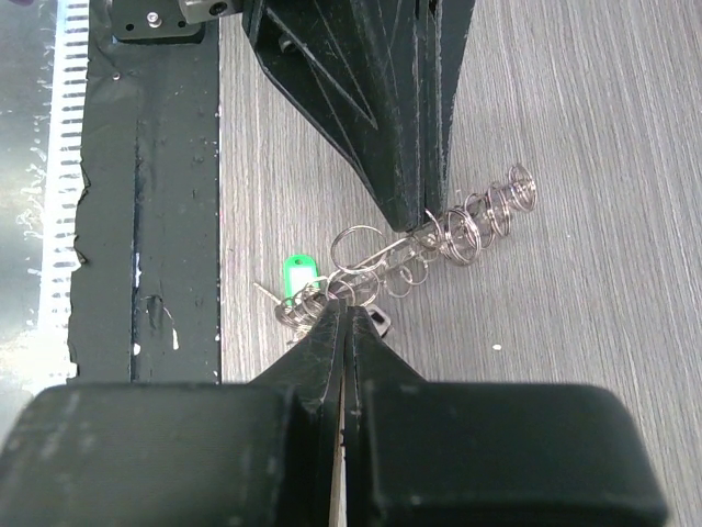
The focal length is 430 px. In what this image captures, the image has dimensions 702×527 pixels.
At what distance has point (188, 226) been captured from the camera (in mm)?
307

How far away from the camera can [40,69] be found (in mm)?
327

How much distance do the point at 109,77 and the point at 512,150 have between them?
0.310m

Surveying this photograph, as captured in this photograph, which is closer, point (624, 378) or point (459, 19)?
point (459, 19)

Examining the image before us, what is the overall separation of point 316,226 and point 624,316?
8.80 inches

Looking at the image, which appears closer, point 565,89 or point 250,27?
point 250,27

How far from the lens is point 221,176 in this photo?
0.314 m

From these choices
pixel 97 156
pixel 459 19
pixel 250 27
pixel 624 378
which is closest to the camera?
pixel 459 19

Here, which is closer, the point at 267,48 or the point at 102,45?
the point at 267,48

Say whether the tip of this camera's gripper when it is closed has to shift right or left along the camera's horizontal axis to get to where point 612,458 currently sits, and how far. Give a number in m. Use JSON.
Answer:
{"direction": "right", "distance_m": 0.022}

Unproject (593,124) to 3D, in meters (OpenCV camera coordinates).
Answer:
(0.181, -0.104, 0.319)

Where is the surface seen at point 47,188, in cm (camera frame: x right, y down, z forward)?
(-22.3, -5.5, 31.1)

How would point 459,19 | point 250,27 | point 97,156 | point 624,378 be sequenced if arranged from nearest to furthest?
point 459,19 → point 250,27 → point 624,378 → point 97,156

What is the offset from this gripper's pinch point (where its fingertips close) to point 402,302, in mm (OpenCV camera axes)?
(37, 9, 148)

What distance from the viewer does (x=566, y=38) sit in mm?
331

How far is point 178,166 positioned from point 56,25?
156 mm

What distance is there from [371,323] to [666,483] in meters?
0.282

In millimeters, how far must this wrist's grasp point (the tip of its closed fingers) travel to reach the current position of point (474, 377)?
174

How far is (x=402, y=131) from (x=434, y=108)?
0.47 inches

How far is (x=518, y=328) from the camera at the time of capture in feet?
0.965

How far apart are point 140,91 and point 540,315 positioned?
33.6 cm

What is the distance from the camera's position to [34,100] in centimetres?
32.3

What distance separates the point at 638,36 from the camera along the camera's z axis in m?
0.331

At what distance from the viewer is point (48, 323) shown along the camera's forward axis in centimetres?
29.5

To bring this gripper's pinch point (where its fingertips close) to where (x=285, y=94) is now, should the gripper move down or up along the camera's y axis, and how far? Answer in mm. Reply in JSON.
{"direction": "up", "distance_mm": 75}

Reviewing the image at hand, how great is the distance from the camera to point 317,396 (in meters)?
0.070

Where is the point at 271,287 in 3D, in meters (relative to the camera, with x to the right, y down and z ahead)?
(-0.057, 0.017, 0.300)
